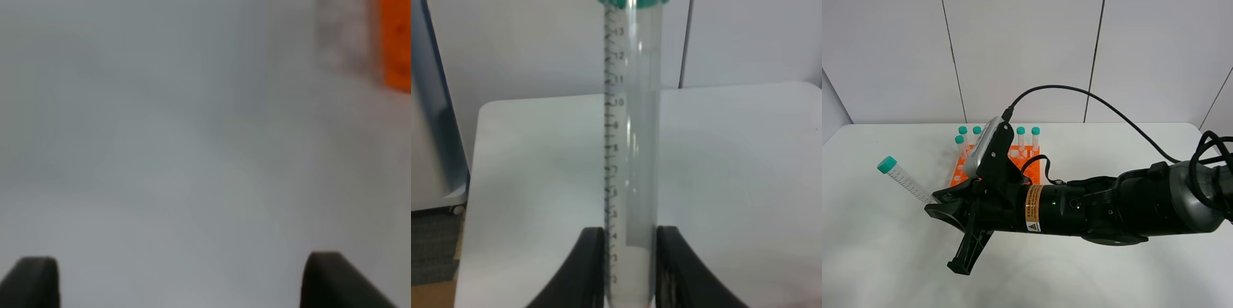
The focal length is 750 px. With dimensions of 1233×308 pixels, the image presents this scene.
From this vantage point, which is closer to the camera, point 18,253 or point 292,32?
point 18,253

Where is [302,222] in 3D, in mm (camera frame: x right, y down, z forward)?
(54, 38, 420)

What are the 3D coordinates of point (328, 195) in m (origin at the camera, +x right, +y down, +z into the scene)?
(0.070, 0.023, 0.431)

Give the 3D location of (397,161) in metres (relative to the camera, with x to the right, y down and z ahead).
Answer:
(0.113, 0.004, 0.450)

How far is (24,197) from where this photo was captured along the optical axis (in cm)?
39.7

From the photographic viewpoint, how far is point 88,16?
1.504ft

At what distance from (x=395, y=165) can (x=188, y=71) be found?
0.13m

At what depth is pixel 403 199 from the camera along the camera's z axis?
1.439 ft

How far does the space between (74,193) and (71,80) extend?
0.07 meters

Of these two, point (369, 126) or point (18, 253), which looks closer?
point (18, 253)

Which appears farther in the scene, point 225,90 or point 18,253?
point 225,90

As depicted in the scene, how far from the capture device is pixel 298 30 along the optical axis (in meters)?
0.48

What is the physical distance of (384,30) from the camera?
18.75 inches

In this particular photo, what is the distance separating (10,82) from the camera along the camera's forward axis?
42.8cm

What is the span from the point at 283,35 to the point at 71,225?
185 mm

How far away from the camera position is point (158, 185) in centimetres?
41.5

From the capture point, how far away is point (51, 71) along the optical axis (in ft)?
1.43

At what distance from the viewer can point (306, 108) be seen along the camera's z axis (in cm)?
45.6

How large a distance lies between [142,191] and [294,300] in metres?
0.10

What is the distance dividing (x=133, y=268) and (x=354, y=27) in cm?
21.9

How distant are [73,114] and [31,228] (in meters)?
0.07
